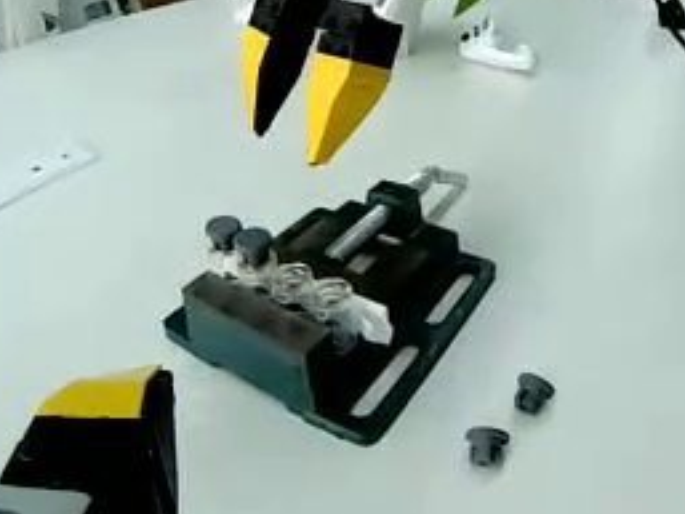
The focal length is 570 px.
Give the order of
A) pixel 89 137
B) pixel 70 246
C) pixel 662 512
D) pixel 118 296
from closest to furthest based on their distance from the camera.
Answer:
pixel 662 512 → pixel 118 296 → pixel 70 246 → pixel 89 137

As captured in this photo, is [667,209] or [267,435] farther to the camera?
[667,209]

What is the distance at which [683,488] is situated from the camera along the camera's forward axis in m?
0.201

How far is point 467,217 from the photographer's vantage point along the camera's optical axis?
40.1 cm

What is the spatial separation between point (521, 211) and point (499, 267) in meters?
0.078

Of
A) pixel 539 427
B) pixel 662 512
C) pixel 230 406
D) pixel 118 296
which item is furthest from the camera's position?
pixel 118 296

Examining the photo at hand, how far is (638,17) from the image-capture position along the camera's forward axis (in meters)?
1.050

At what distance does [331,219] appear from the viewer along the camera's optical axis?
0.360m

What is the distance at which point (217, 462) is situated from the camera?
24.0 cm

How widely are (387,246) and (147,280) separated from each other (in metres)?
0.156

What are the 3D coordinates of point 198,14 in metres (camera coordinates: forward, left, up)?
(1.080, 0.320, 0.487)

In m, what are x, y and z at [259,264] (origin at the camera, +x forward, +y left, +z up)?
(0.269, 0.040, -0.005)

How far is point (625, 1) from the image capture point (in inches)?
47.88

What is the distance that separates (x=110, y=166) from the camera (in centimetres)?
49.0

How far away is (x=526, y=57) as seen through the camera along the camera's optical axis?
66.1 cm

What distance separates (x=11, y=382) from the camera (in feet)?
0.893

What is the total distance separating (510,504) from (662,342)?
0.138m

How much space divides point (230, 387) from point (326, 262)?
0.083 meters

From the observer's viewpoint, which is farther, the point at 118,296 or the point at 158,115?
the point at 158,115

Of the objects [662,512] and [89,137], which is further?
[89,137]

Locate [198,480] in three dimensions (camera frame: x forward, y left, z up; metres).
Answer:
(0.232, 0.067, -0.101)

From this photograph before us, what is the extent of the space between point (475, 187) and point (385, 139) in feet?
0.395

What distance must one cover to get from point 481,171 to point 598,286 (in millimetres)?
171
